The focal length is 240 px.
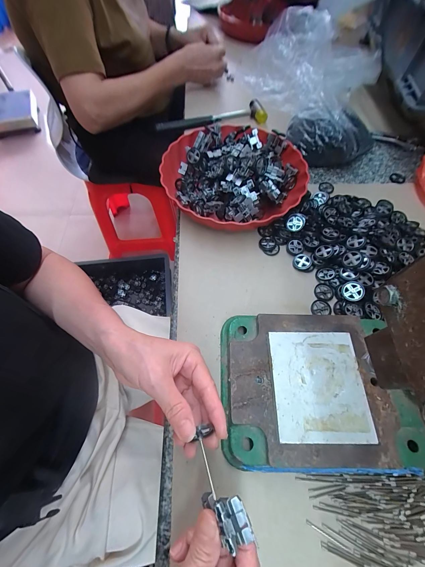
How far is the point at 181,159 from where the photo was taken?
0.434 meters

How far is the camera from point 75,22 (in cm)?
43.6

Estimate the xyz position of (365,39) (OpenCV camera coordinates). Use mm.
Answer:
(505, -803, 796)

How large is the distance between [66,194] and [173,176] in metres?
1.670

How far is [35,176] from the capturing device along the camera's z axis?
1.665 metres

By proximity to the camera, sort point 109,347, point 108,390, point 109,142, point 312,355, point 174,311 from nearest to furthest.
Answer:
1. point 109,347
2. point 312,355
3. point 174,311
4. point 108,390
5. point 109,142

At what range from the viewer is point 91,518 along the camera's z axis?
0.327 meters

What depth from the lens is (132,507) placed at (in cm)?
34.4

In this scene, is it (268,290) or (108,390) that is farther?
(108,390)

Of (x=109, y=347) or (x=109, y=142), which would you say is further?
(x=109, y=142)

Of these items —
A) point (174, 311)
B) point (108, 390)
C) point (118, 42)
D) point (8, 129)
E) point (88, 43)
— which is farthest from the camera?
point (8, 129)

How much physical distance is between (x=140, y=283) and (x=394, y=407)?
40.86 inches

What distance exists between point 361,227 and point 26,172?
2082mm

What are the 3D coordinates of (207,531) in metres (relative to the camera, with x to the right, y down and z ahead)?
(-0.004, 0.176, 0.172)

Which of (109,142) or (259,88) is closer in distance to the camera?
(259,88)

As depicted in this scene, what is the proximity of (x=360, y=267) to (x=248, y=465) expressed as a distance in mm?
286

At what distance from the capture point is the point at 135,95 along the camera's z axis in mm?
508

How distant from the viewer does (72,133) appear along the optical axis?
81.5 centimetres

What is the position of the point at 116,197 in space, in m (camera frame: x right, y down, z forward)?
(-0.480, -0.433, 1.212)

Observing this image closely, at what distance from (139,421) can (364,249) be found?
50.1cm

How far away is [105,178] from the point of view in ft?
2.630

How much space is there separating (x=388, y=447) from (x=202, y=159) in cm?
47.5

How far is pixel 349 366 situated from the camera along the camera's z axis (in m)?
0.259
